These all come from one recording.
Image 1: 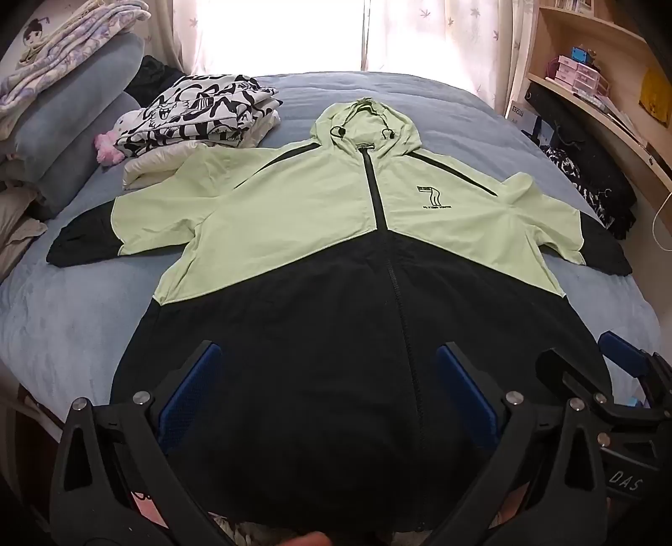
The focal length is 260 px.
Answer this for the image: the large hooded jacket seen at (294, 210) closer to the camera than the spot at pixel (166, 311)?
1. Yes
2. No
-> 2
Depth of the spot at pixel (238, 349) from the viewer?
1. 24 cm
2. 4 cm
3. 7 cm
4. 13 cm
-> 1
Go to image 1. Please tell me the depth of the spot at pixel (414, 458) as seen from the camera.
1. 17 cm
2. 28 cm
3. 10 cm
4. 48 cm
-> 1
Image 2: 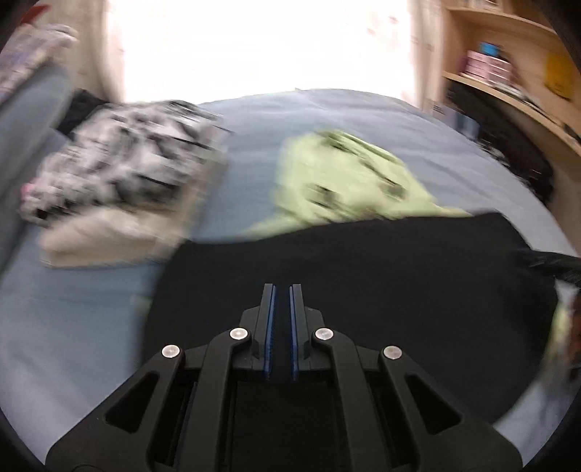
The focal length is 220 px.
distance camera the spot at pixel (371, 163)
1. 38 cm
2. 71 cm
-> 1
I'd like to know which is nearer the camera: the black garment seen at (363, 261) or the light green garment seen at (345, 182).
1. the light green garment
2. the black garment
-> 2
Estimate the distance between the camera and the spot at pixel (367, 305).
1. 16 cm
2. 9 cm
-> 1
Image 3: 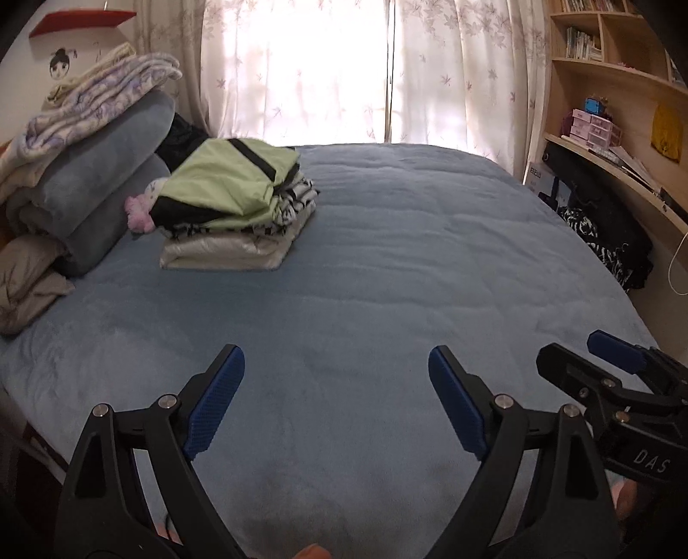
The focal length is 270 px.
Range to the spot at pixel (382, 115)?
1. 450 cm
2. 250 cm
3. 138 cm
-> 3
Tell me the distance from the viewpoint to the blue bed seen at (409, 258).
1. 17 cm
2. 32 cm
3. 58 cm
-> 3
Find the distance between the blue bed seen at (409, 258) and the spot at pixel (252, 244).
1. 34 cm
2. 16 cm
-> 1
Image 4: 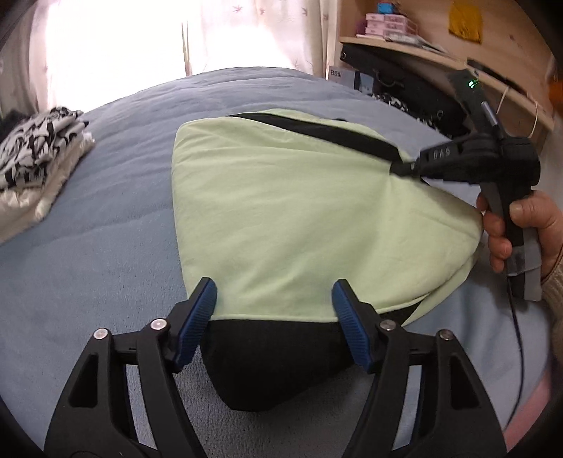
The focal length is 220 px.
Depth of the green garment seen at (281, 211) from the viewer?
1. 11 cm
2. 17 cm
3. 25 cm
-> 2
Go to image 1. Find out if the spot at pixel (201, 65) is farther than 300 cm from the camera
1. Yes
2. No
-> 2
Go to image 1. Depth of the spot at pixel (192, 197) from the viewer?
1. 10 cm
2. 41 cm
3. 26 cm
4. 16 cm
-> 2
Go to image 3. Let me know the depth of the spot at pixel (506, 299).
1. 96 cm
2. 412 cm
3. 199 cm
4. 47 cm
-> 4
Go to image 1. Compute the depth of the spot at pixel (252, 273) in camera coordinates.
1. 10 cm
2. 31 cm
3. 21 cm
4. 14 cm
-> 2
